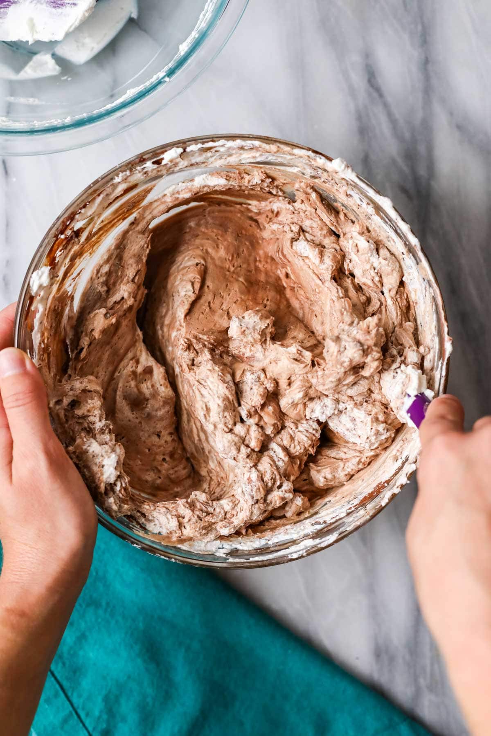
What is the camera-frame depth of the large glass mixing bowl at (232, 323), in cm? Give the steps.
Edge pixels: (16, 345), (452, 345)
Real span parallel to the image plane ≈ 24.4 cm
Apparent span = 452 - 16 = 436 px
Focal length ≈ 1450 px
Distance = focal length × real span / apparent span = 1450 × 24.4 / 436 = 81.1 cm
